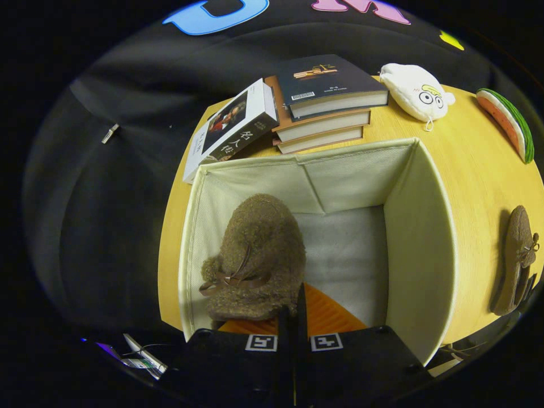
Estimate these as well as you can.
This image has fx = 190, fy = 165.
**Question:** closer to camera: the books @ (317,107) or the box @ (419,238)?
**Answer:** The box

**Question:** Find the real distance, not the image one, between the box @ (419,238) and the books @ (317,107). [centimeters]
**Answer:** 24.7 centimeters

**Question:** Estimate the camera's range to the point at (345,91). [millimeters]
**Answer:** 215 millimeters

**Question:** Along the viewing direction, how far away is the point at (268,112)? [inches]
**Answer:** 10.1 inches

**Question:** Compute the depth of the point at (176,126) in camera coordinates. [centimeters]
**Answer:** 66.4 centimeters

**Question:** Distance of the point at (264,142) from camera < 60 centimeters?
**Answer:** Yes

